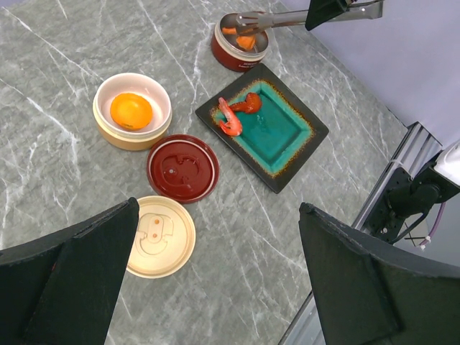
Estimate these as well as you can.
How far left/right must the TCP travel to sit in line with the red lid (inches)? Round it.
left 3
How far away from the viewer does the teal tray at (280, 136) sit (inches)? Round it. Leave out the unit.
22
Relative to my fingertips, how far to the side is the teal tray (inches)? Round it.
right 4
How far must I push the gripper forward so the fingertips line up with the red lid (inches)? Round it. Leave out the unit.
9
